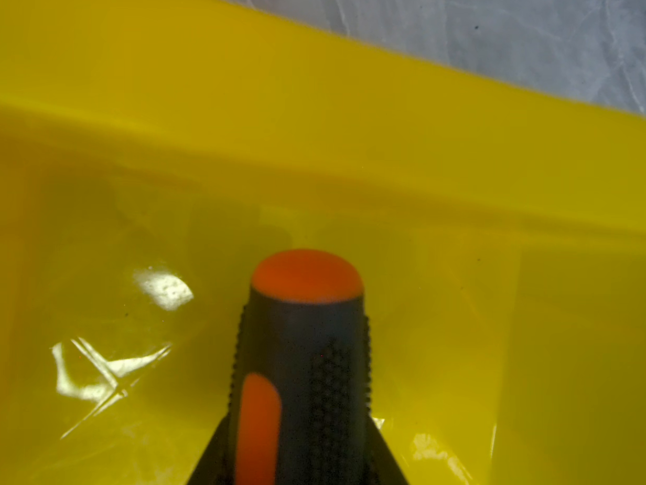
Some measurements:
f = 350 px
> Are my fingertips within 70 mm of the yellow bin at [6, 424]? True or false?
false
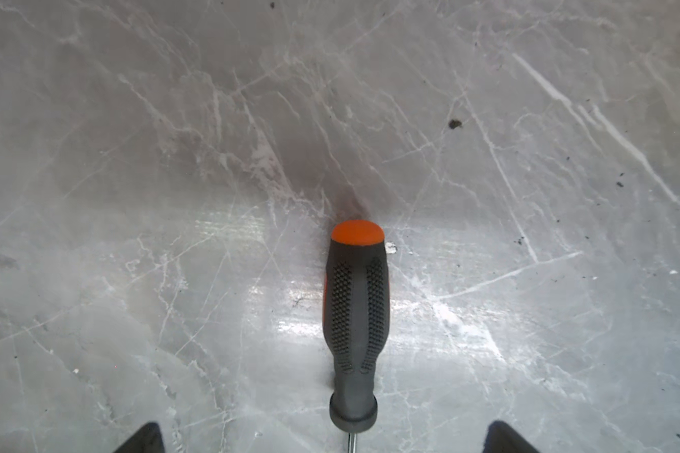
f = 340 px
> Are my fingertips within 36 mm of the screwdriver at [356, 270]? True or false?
false
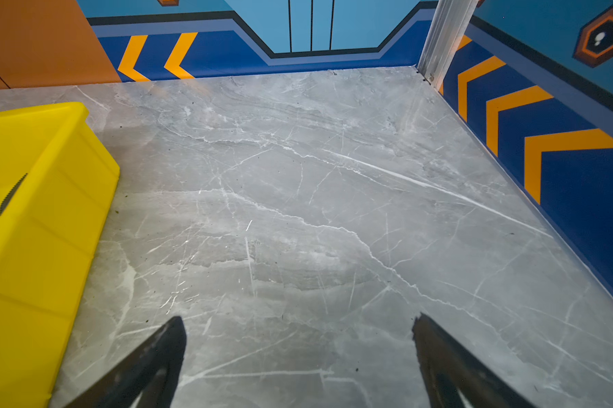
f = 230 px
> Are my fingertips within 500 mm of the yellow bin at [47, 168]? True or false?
true
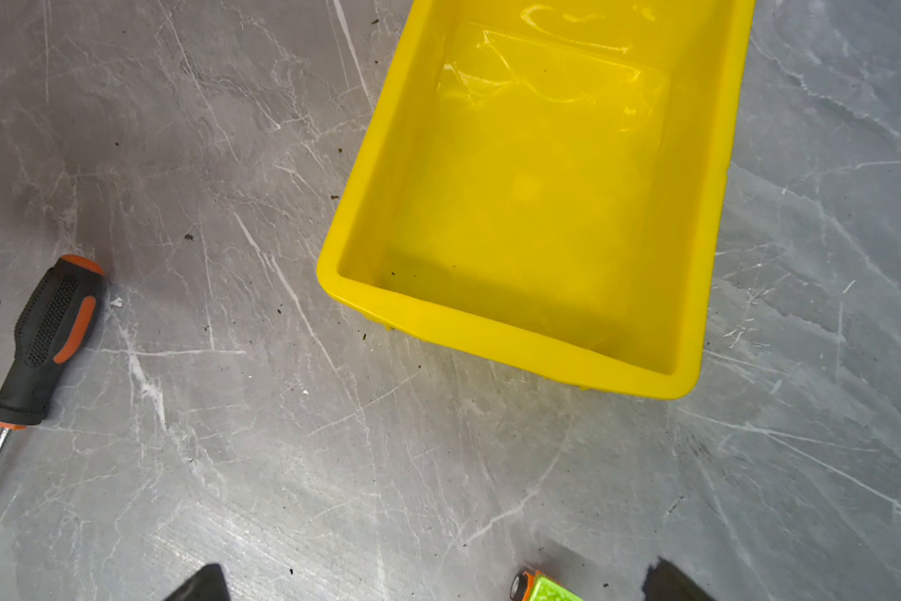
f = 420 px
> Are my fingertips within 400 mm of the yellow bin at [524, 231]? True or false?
true
